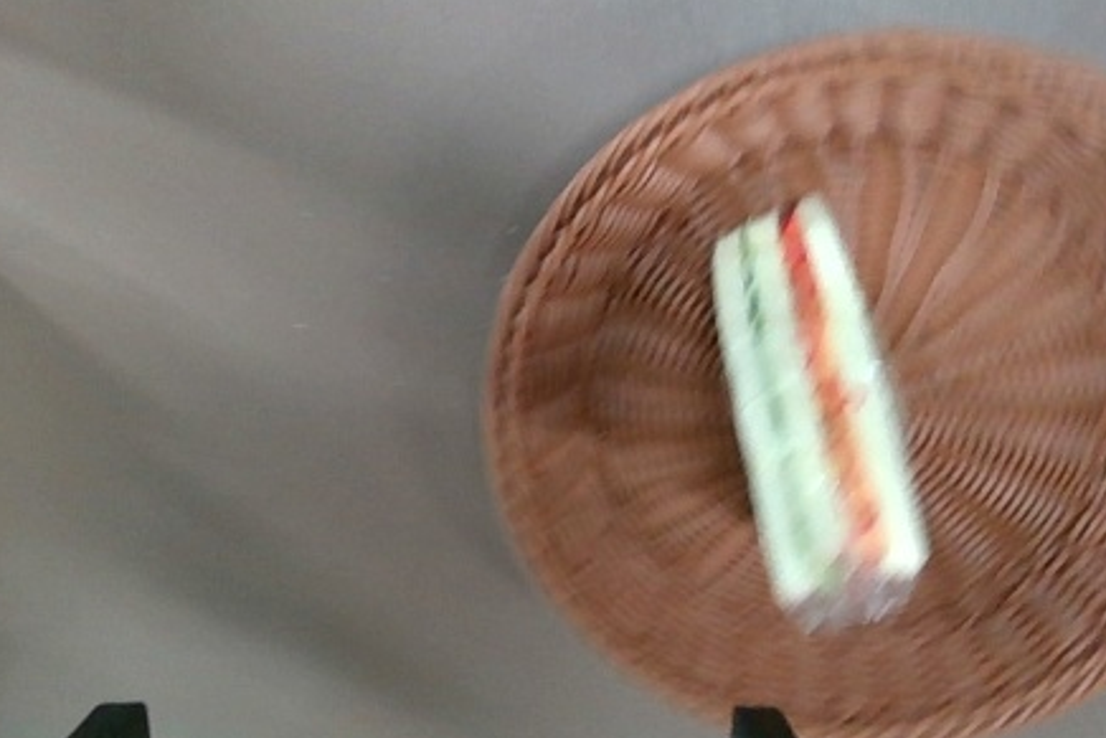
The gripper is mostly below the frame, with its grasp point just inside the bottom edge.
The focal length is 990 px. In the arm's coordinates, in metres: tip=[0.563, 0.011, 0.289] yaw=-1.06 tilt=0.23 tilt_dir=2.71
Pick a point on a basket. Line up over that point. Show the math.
Basket: pixel (592, 366)
Spot straight below the gripper: (607, 336)
Gap right in the picture ~ -0.007 m
Gap up in the picture ~ -0.013 m
Picture right, in the arm's axes = (cos(yaw), sin(yaw)) = (cos(-1.06), sin(-1.06)) = (0.489, -0.872)
Picture up, in the arm's axes = (-sin(yaw), cos(yaw)) = (0.872, 0.489)
Move = gap right * picture right + gap up * picture up = -0.007 * (0.489, -0.872) + (-0.013) * (0.872, 0.489) = (-0.015, 0.000) m
New position = tip + move = (0.563, 0.011) + (-0.015, 0.000) = (0.548, 0.011) m
Length of the move = sqrt((-0.015)**2 + 0.000**2) = 0.015 m
Lined up before moving (within 0.02 m)? 0.015 < 0.02, so yes
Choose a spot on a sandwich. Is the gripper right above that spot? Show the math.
Sandwich: pixel (820, 417)
Spot straight below the gripper: (607, 336)
Gap right in the picture ~ 0.081 m
Gap up in the picture ~ -0.007 m
Picture right, in the arm's axes = (cos(yaw), sin(yaw)) = (cos(-1.06), sin(-1.06)) = (0.489, -0.872)
Picture up, in the arm's axes = (-sin(yaw), cos(yaw)) = (0.872, 0.489)
Move = gap right * picture right + gap up * picture up = 0.081 * (0.489, -0.872) + (-0.007) * (0.872, 0.489) = (0.034, -0.074) m
New position = tip + move = (0.563, 0.011) + (0.034, -0.074) = (0.597, -0.063) m
Length of the move = sqrt(0.034**2 + (-0.074)**2) = 0.081 m
Lined up (within 0.02 m)? 0.081 >= 0.02, so no
